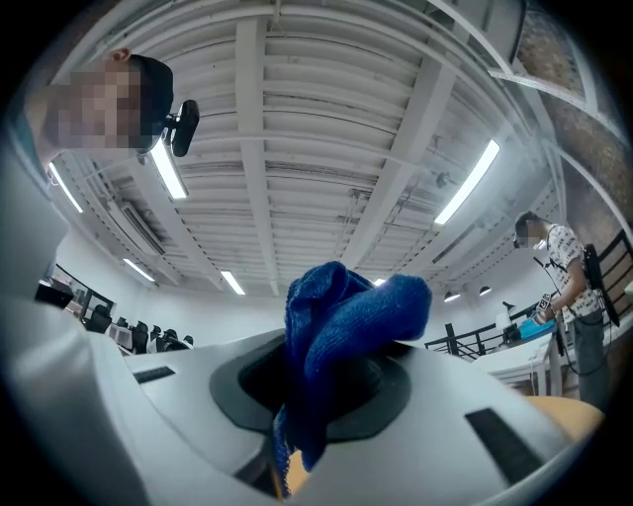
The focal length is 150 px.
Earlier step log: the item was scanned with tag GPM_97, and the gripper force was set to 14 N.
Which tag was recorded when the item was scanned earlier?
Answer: The tag recorded was GPM_97.
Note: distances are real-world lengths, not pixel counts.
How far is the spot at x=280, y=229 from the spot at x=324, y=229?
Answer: 0.72 metres
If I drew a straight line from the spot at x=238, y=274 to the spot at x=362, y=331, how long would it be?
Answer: 4.11 metres
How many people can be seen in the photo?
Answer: Two people
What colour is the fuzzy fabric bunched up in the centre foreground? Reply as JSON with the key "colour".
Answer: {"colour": "blue"}
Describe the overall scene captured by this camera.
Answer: A fisheye view shows a bright indoor workspace with a white beamed ceiling and long strip lights. A piece of fabric is bunched up in the foreground, above a pale surface with dark parts. One person with a blurred face leans in at the upper left, and another stands at a table on the right.
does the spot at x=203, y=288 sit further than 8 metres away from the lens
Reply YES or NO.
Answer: NO
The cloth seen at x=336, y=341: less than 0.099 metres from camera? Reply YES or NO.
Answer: YES
